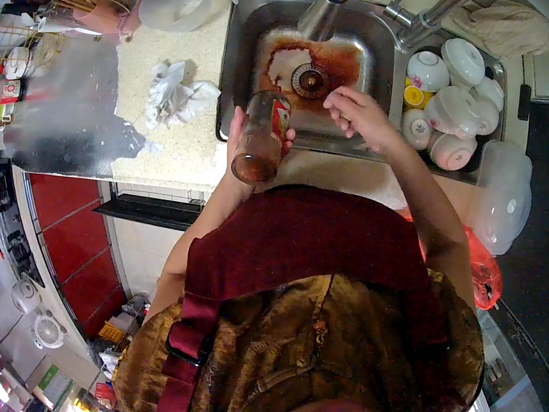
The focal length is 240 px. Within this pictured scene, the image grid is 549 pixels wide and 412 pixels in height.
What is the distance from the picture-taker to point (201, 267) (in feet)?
0.677

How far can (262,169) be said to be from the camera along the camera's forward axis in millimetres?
308

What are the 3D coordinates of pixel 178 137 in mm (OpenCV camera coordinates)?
(-212, -152, 477)

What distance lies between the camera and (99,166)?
1.698ft

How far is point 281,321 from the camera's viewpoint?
0.174 meters

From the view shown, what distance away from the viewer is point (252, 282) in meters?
0.195

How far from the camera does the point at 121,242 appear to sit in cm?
146.6

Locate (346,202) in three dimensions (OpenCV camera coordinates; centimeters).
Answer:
(9.9, -0.5, 31.5)

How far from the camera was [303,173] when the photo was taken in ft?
1.602

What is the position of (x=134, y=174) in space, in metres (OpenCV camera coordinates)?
(-0.348, -0.079, 0.514)

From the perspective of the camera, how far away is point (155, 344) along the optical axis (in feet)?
0.567

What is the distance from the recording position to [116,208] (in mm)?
839
